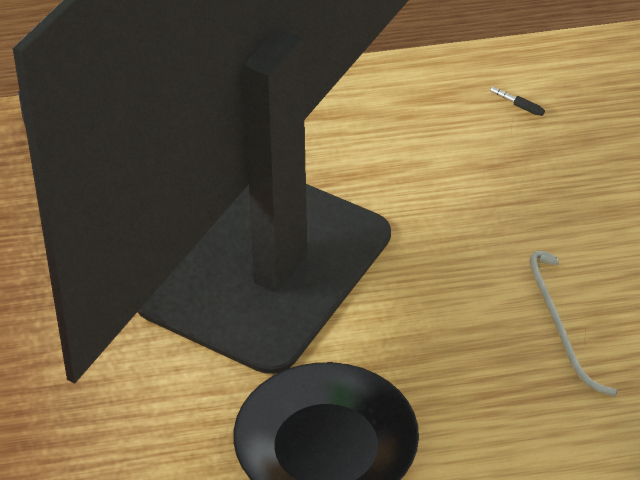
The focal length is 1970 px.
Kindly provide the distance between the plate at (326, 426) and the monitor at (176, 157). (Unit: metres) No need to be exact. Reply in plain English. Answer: It comes to 0.3 m.
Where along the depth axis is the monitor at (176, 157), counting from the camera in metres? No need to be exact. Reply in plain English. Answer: Somewhere near 1.6 m.
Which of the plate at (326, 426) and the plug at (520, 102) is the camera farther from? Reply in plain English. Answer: The plug, I'd say.
